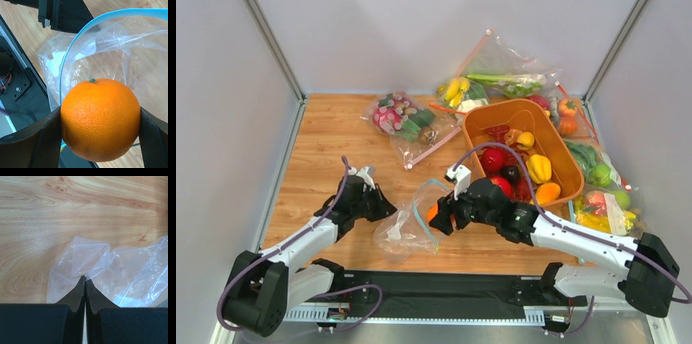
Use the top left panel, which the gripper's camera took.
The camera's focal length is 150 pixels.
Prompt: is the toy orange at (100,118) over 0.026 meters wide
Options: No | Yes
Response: Yes

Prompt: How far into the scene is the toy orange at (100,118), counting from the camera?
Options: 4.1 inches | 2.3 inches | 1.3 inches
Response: 4.1 inches

